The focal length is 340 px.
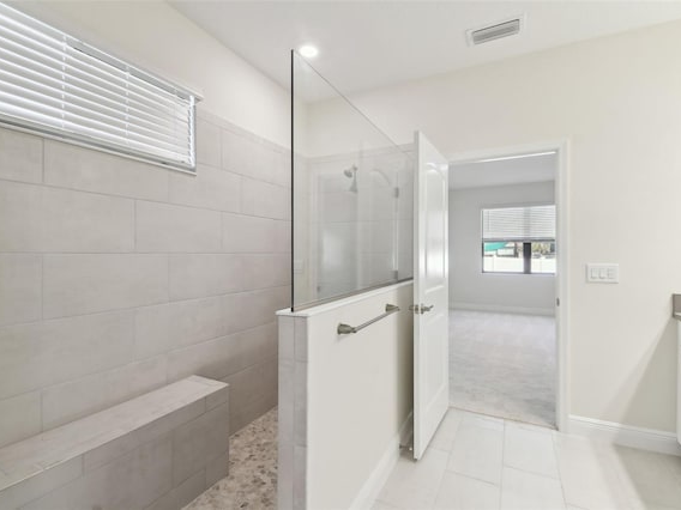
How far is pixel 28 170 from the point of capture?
4.69 feet

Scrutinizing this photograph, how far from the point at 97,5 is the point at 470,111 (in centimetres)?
237

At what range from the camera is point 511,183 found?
6597mm

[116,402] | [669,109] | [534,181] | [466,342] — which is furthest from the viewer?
[534,181]

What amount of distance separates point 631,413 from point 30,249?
3.43m

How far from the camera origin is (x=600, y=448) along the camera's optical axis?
2.13m

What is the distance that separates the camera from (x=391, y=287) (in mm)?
2039

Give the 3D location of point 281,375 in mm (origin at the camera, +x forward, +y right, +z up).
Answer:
(1285, -222, -454)

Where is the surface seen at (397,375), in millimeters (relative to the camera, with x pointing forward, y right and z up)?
(2129, 363, -761)

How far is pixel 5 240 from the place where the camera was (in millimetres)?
1367

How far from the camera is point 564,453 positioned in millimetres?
2083

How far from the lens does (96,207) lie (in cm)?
165

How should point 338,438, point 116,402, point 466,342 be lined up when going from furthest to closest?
point 466,342
point 116,402
point 338,438

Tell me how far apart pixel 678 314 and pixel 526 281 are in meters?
4.87

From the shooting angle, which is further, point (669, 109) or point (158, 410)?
point (669, 109)

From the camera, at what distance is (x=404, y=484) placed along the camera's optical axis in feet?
6.05

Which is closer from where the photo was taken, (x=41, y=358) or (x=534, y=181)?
(x=41, y=358)

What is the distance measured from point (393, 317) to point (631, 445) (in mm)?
1772

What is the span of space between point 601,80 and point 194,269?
293 centimetres

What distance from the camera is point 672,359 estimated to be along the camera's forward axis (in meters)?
2.08

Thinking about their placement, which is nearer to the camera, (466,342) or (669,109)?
(669,109)

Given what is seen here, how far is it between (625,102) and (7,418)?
3.64 m

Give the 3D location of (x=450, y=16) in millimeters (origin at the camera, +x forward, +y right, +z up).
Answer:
(2030, 666, 1448)
